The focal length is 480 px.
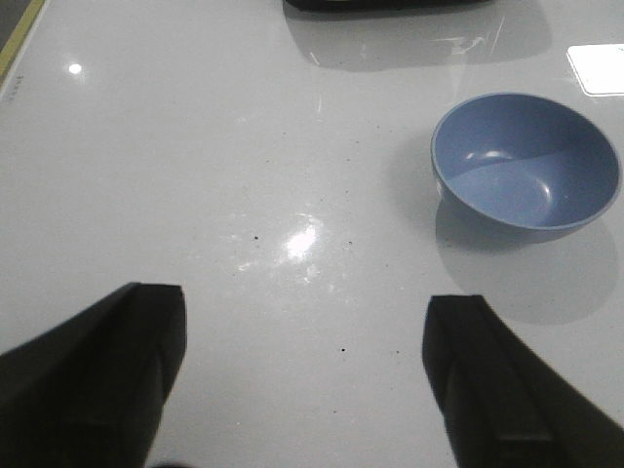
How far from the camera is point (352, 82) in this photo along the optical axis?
19.71 inches

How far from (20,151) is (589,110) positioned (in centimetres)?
54.8

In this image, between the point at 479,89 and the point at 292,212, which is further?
the point at 479,89

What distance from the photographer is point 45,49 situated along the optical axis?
56.6 cm

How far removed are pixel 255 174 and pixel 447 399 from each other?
35.8 cm

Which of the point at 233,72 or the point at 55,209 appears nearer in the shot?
the point at 55,209

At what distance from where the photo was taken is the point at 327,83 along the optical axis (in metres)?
0.50

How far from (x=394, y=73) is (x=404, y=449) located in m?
0.36

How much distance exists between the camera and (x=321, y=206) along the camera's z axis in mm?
410

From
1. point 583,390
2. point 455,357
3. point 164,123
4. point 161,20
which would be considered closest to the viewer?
point 455,357

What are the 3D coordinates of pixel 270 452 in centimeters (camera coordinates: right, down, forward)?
(-2.7, 15.2, 30.3)

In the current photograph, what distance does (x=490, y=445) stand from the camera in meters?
0.07

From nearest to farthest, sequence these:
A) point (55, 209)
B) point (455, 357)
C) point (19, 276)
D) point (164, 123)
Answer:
point (455, 357) → point (19, 276) → point (55, 209) → point (164, 123)

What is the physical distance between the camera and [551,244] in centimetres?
37.8

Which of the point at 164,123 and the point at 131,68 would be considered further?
the point at 131,68

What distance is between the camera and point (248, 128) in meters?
0.47

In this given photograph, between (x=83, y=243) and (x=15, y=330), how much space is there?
8.1 centimetres

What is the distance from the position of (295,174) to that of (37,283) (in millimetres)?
228

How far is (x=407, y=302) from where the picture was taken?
35.5 cm

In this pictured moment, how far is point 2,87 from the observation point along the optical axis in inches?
20.90

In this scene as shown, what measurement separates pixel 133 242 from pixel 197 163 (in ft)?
0.31

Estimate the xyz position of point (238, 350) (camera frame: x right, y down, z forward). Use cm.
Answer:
(-5.3, 9.9, 34.2)

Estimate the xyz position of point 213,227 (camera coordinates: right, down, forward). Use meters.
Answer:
(-0.084, 0.013, 0.404)
